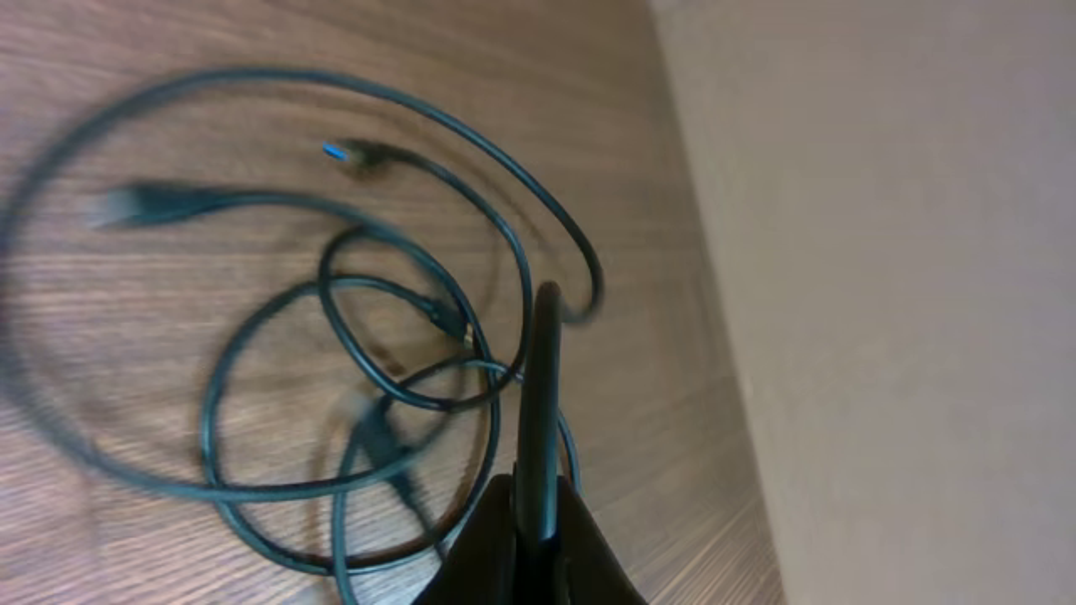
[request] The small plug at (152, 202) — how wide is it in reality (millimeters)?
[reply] 17
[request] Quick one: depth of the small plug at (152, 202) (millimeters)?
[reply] 209
